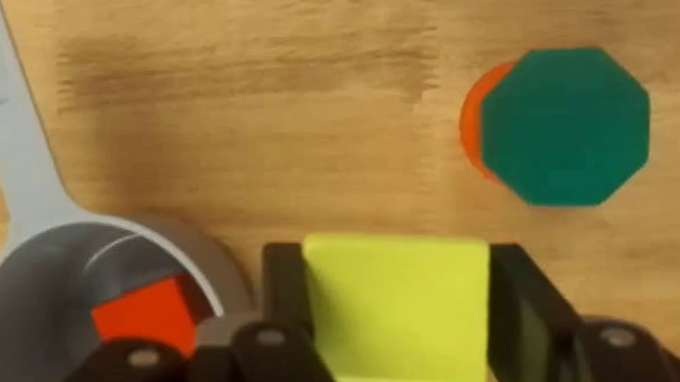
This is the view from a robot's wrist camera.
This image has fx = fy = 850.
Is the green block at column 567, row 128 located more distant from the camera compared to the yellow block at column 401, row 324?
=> Yep
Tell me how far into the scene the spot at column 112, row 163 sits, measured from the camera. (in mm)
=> Maybe 303 mm.
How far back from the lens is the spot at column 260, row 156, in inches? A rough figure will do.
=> 12 in or so.
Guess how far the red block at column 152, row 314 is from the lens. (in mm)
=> I'd say 269 mm.
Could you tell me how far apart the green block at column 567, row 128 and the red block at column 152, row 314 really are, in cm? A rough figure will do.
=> They're about 14 cm apart.
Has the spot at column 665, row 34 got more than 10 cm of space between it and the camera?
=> Yep
